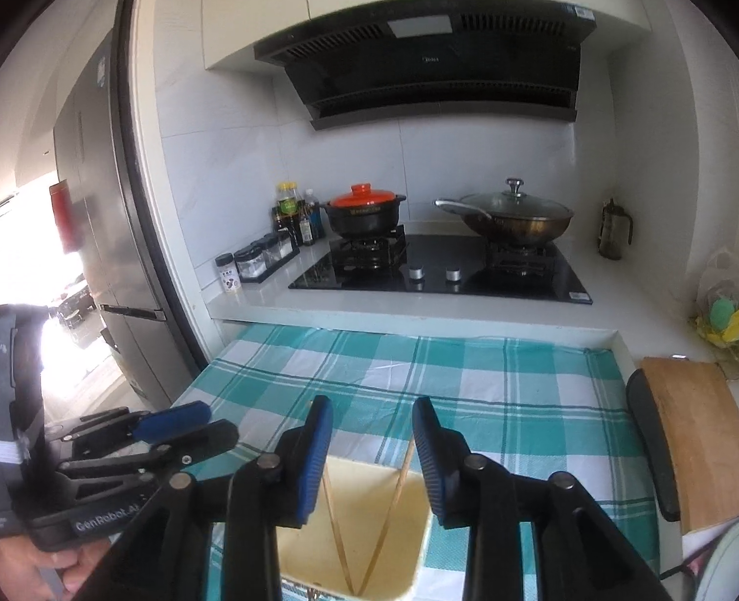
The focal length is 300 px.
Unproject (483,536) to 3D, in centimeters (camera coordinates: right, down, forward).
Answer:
(2.4, 4.9, 4.5)

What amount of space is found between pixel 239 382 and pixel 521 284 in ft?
2.14

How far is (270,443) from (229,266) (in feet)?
1.78

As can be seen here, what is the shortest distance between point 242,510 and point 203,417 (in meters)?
0.15

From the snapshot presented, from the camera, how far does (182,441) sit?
0.12 m

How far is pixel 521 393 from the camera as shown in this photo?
1.418ft

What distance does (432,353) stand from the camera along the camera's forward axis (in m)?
0.56

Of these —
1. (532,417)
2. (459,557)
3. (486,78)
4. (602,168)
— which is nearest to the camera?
(459,557)

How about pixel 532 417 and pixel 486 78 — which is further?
pixel 486 78

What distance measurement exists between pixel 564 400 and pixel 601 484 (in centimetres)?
16.4

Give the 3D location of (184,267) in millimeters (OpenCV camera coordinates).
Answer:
(-500, -97, 701)

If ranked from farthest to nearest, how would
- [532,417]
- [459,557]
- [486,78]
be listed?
[486,78] > [532,417] > [459,557]

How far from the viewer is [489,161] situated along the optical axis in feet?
2.90

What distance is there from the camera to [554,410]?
385 millimetres

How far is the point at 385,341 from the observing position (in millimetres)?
608

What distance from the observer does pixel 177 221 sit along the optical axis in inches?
26.00

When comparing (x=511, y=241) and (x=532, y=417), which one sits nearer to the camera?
(x=532, y=417)

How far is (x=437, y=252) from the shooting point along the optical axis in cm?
86.7

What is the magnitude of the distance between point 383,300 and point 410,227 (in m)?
0.53

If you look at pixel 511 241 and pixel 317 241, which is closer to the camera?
pixel 511 241

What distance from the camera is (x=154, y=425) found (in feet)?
0.46

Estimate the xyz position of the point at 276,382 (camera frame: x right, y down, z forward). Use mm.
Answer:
(-178, 155, 538)

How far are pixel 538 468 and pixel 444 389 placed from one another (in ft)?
0.68
